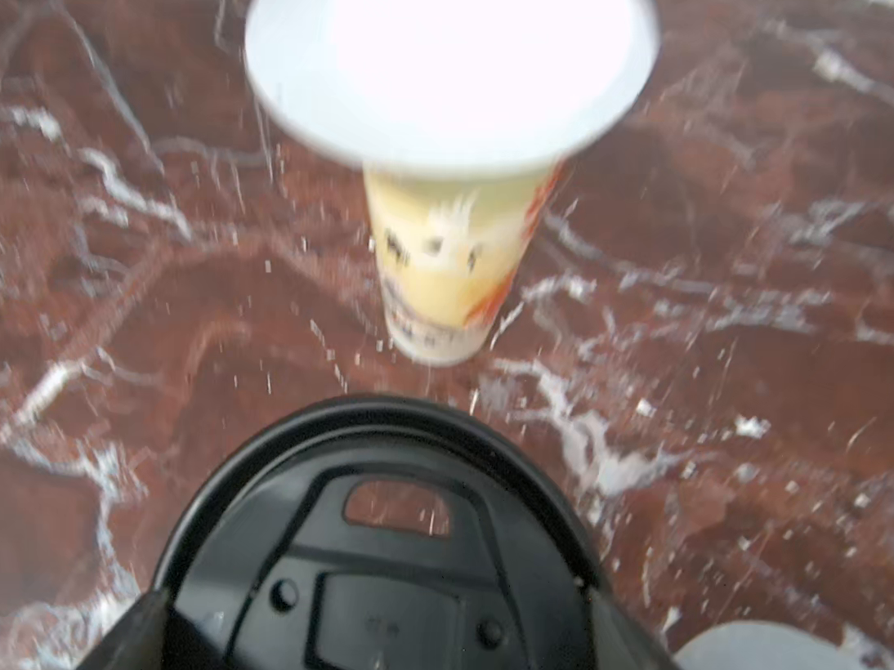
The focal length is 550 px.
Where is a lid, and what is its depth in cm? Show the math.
Position in the image: (452, 44)
Edges: (246, 31), (653, 61)
Size in the image = √((653 − 246)² + (61 − 31)²) = 408 px
Real size ≈ 12.0 cm
Depth = focal length × real size / size in the image = 550 × 12.0 / 408 = 16.2 cm
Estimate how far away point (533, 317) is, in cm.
31.1
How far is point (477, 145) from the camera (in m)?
0.14
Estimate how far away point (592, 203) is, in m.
0.35
